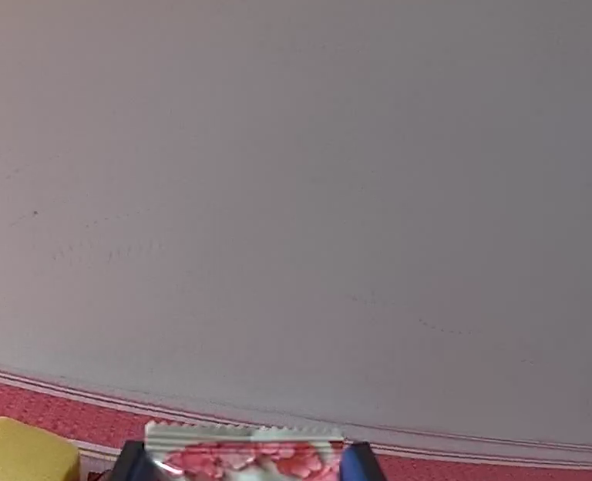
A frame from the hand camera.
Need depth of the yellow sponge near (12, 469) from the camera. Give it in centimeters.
about 20.2 cm

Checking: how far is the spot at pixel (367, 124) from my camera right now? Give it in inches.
about 15.8 in

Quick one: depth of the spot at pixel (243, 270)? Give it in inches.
about 15.6 in

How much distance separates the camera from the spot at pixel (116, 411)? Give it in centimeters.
about 34.7 cm

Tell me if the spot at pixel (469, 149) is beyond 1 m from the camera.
no

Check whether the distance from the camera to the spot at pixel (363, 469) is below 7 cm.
no

